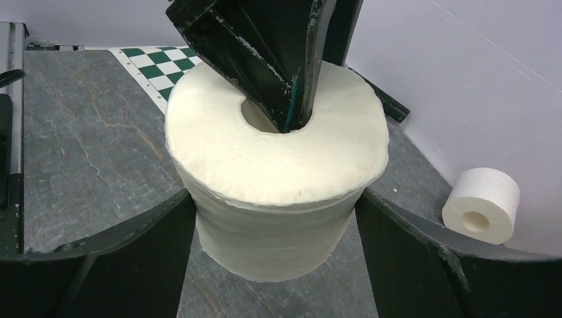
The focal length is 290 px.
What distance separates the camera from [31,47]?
533 millimetres

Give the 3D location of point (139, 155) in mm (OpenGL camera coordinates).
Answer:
(-213, 7, -432)

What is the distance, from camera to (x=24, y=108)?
42.6cm

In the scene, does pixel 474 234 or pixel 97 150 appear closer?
pixel 97 150

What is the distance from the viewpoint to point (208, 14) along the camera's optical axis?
0.112 metres

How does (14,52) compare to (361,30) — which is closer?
(14,52)

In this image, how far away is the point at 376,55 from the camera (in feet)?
2.450

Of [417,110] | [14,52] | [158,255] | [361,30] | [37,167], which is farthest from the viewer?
[361,30]

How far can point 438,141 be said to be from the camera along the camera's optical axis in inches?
25.41

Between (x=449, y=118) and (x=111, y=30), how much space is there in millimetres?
753

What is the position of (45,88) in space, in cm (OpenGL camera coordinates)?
(-38.1, 11.7, -46.1)

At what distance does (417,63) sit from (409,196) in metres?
0.321

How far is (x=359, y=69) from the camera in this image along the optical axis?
80.6cm

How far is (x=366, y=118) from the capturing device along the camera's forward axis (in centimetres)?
13.4

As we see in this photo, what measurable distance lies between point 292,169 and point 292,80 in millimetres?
38

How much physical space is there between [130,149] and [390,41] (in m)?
0.635

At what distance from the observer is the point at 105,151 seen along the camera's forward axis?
1.379 feet

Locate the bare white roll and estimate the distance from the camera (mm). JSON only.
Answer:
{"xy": [278, 152], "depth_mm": 116}
